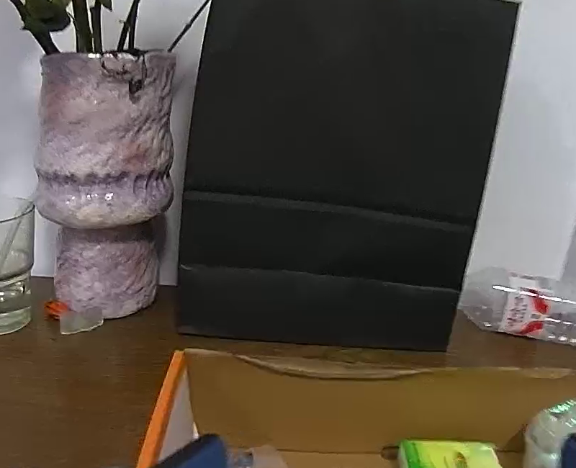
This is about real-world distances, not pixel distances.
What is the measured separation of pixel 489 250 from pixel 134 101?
0.416 meters

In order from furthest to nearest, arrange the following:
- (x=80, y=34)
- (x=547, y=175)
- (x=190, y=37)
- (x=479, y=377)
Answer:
(x=547, y=175), (x=190, y=37), (x=80, y=34), (x=479, y=377)

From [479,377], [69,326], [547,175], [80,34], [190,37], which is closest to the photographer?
[479,377]

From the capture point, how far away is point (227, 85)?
0.428 metres

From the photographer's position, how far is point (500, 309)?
0.518 m

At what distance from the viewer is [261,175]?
45.0 cm

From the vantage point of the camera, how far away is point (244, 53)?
1.387 ft

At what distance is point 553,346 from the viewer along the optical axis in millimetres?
513

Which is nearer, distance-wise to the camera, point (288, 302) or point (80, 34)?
point (80, 34)

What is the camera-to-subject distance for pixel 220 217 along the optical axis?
45.6 centimetres

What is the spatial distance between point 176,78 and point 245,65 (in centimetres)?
11.5

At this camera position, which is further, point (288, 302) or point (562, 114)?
point (562, 114)

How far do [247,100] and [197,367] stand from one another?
22.0 cm

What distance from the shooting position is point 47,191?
0.448 m

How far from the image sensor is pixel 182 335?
0.484 m

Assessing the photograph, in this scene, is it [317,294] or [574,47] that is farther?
[574,47]

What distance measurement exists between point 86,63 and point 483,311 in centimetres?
44.9

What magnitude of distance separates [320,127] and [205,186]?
107mm

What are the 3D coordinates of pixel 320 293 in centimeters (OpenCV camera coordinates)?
(2.8, 5.2, 47.4)

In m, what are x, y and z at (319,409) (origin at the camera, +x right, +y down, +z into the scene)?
(0.018, 0.111, 0.330)

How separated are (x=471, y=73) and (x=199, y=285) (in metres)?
0.294

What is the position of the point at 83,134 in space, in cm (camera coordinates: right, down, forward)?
(-17.3, -8.6, 42.5)

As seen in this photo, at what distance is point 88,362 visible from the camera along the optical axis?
425 mm
